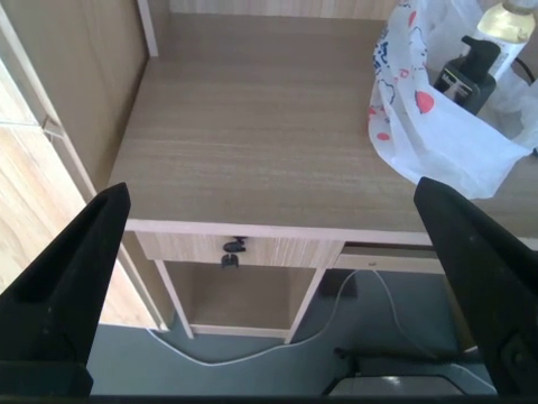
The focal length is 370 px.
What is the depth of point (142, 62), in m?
0.613
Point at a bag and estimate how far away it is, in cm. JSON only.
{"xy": [452, 146], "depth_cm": 42.7}
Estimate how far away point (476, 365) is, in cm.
103.1
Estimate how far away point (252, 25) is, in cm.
68.6
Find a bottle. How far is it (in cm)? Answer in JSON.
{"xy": [464, 83], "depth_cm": 45.7}
